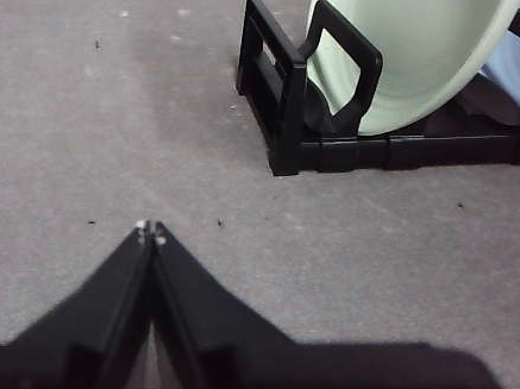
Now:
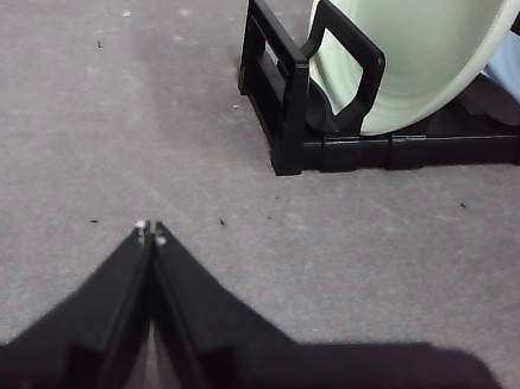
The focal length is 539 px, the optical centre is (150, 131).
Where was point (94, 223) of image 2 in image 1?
[92, 224]
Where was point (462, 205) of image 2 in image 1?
[459, 205]
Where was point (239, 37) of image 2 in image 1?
[237, 37]
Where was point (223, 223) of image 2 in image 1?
[220, 223]
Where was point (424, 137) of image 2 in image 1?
[421, 137]
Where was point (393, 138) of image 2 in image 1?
[391, 138]
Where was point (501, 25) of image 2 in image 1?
[499, 25]
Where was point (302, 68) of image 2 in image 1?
[300, 68]
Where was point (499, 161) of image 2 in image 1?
[497, 161]
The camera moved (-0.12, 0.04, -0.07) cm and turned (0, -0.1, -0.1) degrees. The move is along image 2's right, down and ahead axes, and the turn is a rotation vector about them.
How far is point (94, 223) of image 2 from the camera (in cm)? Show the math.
Match in image 1: (92, 224)
Lens distortion: small
Without the rotation = (92, 224) rotated by (0, 0.1, 0.1) degrees = (93, 224)
Shift in x = 93 − 94 = -1 px, too small to triangulate
Estimated depth ≈ 30.0 cm
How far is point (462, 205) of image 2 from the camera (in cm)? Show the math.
Match in image 1: (459, 205)
Lens distortion: small
Without the rotation = (459, 205) rotated by (0, 0.1, 0.1) degrees = (460, 206)
Shift in x = 460 − 462 = -2 px, too small to triangulate
Estimated depth ≈ 31.7 cm
